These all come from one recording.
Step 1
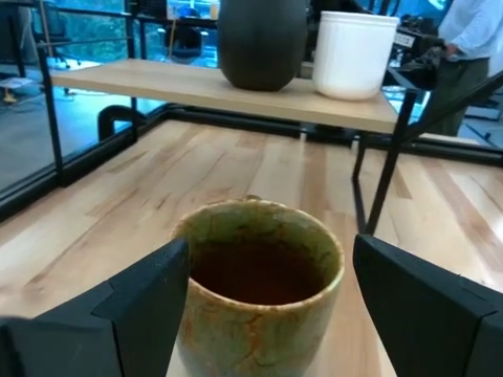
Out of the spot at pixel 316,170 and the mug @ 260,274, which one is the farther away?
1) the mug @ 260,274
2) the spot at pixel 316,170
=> 2
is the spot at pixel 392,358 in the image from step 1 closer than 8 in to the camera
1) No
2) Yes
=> 2
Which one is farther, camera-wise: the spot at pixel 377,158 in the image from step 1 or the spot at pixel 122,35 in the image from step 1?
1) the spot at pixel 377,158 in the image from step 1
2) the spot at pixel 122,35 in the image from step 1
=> 2
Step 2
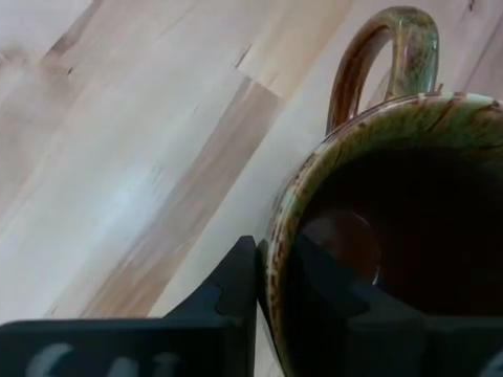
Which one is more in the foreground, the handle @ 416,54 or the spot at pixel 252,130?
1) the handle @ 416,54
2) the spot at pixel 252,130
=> 1
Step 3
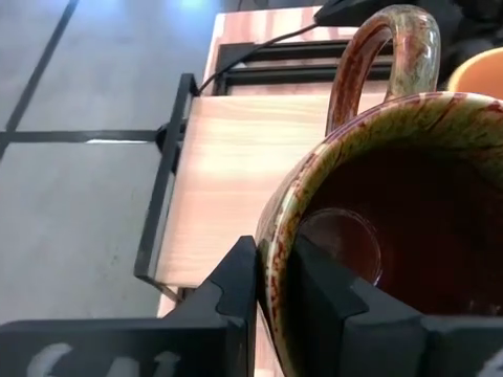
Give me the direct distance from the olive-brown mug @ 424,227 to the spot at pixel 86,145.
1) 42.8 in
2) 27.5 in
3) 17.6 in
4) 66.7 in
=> 4
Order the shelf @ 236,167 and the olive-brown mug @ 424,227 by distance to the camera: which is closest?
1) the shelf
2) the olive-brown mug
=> 2
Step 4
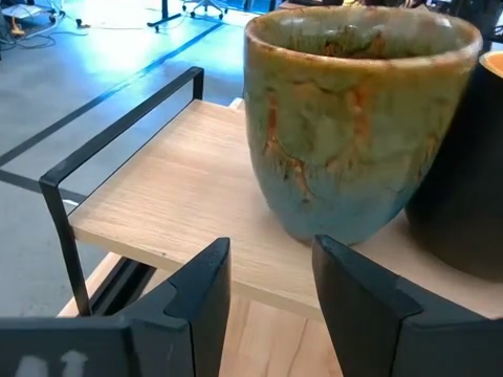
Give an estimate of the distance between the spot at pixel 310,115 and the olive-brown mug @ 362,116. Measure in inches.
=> 0.7 in
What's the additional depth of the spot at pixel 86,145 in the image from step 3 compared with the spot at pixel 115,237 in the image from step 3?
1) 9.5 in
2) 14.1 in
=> 1
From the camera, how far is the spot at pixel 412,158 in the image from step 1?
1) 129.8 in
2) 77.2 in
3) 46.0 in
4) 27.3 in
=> 4
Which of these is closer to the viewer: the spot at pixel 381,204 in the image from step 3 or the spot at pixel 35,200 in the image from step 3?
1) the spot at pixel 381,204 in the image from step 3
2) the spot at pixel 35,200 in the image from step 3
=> 1
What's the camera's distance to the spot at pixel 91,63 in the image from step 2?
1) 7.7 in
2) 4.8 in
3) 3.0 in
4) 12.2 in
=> 1
